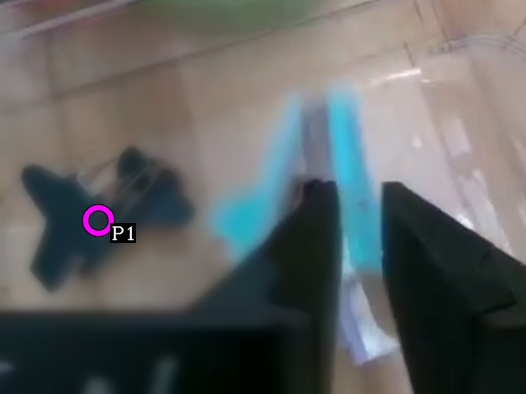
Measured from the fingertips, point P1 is 0.089 m away.
